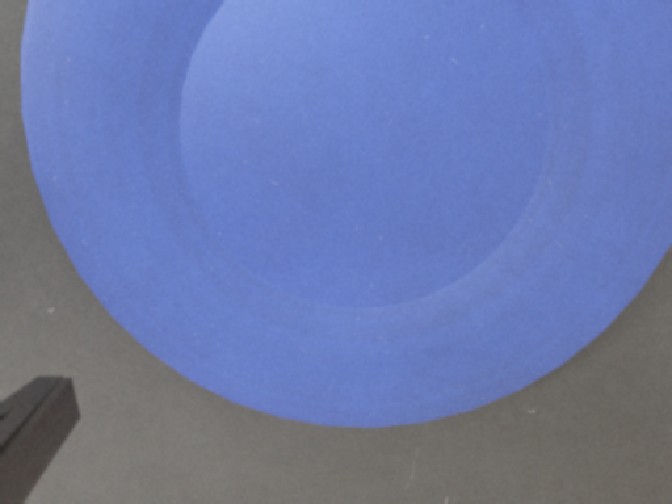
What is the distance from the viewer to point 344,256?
222 mm

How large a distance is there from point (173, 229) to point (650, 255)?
0.185 m

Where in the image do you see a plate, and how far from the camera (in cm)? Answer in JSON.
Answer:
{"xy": [356, 187], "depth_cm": 21.1}

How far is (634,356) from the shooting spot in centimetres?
24.1

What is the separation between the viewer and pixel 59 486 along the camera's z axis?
0.906 feet

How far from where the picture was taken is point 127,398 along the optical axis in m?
0.255

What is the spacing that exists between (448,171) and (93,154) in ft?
0.439

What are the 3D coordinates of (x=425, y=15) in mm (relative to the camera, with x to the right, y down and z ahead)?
(31, -83, 188)

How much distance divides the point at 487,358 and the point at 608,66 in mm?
121

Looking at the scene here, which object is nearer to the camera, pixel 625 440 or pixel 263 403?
pixel 263 403

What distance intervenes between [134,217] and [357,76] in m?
0.101

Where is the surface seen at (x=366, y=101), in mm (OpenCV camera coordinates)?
(11, -56, 199)

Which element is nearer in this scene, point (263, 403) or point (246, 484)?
point (263, 403)

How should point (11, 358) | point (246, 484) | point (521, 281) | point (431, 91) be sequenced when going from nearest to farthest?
point (431, 91), point (521, 281), point (11, 358), point (246, 484)

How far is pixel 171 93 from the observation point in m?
0.199

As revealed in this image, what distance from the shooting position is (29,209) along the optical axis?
0.222m

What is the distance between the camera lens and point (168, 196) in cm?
21.1

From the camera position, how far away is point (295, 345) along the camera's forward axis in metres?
0.231
